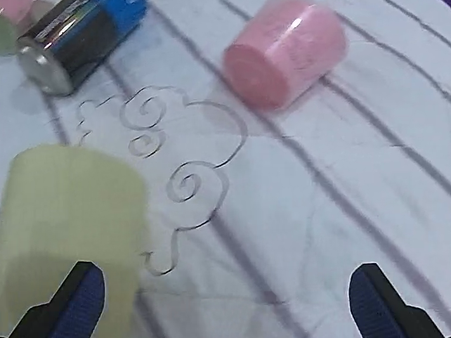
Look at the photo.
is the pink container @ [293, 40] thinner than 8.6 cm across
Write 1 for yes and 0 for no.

1

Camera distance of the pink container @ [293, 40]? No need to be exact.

roughly 0.23 m

